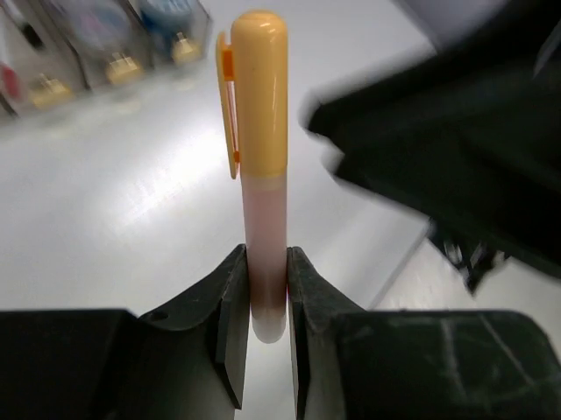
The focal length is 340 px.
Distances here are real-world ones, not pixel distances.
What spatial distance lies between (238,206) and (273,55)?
34.2cm

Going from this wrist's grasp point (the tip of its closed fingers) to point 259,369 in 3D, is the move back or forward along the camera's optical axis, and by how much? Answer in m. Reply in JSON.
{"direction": "forward", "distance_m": 0.217}

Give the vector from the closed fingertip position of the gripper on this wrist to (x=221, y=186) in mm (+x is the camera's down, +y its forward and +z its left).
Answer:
(-50, 268, 69)

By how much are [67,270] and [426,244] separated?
449mm

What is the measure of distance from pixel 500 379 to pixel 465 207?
0.08 m

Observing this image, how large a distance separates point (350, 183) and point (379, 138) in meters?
0.01

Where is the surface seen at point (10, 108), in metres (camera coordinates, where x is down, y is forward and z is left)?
(-0.109, 0.348, 0.280)

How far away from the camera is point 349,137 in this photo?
9.0 cm

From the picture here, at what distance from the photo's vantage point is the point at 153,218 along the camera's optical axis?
0.38 metres

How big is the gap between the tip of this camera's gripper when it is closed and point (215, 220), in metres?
0.26

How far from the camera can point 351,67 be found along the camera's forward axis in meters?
0.55

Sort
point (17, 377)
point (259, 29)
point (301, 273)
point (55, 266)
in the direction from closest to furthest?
1. point (17, 377)
2. point (259, 29)
3. point (301, 273)
4. point (55, 266)

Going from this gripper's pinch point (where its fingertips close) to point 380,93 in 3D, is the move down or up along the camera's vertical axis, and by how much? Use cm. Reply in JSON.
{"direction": "up", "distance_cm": 5.8}

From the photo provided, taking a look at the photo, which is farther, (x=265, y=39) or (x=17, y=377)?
(x=265, y=39)

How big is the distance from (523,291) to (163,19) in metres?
0.63

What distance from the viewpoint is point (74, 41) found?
0.37m

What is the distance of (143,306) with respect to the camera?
35.2 cm

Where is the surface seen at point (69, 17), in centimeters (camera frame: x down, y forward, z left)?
(-21.2, 36.4, 22.9)

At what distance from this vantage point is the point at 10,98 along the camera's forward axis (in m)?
0.34

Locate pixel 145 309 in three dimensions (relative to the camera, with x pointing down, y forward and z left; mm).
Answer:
(98, 352, 141)

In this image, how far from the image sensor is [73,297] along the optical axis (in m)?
0.33

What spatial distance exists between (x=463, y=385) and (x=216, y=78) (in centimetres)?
48.2

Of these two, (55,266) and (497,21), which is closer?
(497,21)

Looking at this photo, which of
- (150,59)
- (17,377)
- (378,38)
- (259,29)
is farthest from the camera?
(378,38)

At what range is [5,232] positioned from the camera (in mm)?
330

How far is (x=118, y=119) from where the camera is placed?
0.40m
